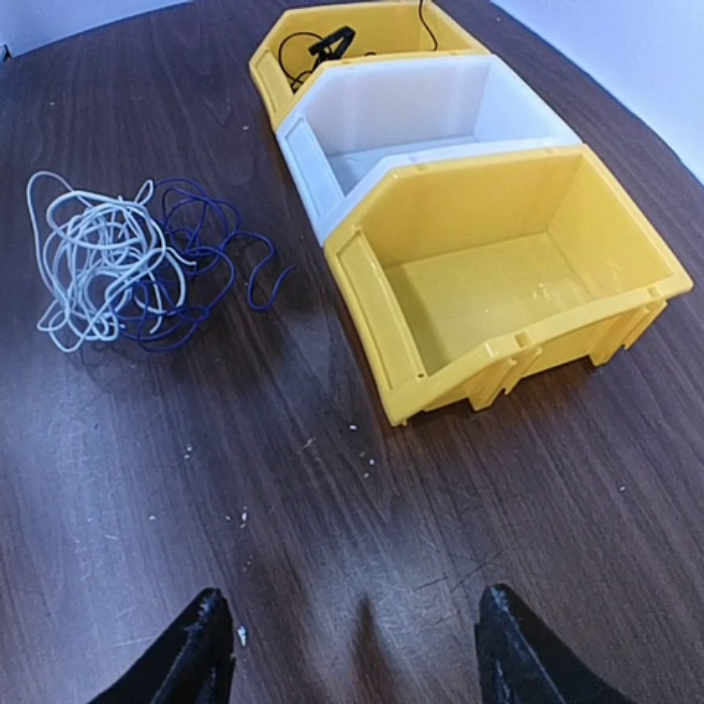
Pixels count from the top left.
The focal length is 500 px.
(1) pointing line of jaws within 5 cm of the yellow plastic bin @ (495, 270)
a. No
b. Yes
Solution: a. No
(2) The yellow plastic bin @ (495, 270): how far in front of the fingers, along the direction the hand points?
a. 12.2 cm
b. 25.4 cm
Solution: b. 25.4 cm
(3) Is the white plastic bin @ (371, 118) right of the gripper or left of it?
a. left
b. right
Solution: b. right
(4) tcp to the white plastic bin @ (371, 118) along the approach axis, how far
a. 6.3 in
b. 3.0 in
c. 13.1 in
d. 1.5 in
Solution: c. 13.1 in
